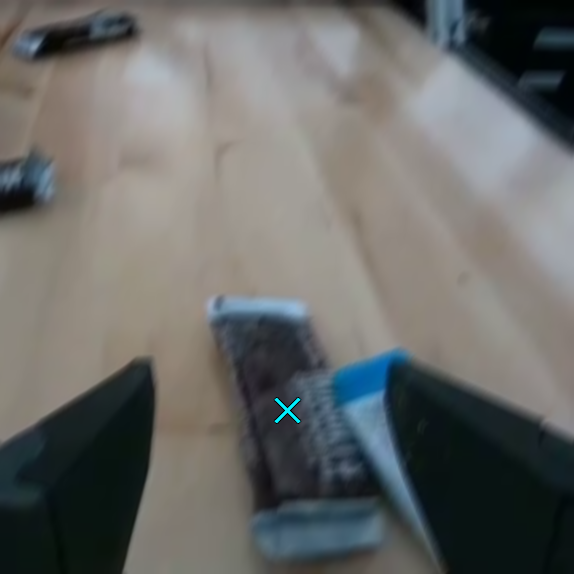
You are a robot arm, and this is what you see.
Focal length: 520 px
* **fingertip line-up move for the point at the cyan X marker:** 0.5 cm to the right, 1.6 cm down
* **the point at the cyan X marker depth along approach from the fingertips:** 1.3 cm
